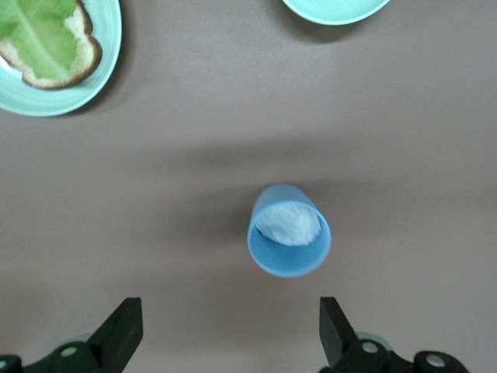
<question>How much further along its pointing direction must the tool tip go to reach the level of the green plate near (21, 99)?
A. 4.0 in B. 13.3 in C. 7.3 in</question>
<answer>C</answer>
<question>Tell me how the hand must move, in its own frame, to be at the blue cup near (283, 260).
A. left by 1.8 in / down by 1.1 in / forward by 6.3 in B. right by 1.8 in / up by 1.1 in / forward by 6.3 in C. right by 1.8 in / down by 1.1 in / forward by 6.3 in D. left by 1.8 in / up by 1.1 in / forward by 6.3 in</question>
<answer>C</answer>
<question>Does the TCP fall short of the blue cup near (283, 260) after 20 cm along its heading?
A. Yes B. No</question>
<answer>B</answer>
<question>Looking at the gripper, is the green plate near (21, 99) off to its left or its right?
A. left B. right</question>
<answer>A</answer>
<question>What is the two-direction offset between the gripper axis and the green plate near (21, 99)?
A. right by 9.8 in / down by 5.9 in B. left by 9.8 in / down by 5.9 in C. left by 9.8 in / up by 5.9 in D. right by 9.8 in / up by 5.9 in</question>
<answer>C</answer>
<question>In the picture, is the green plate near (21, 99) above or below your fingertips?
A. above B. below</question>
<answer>A</answer>
